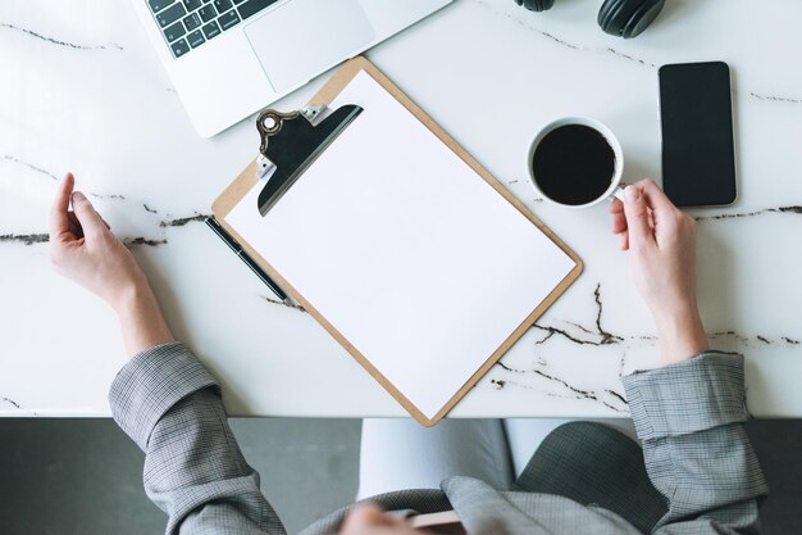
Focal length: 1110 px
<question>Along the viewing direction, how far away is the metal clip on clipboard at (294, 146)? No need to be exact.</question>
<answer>113 cm</answer>
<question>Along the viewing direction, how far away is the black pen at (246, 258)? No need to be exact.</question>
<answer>113 cm</answer>
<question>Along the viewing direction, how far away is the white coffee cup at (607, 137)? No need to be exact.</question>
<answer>107 cm</answer>
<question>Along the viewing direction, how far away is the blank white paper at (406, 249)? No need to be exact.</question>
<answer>112 cm</answer>
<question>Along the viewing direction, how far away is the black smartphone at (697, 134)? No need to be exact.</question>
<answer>110 cm</answer>
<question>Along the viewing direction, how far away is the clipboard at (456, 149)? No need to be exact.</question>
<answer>112 cm</answer>
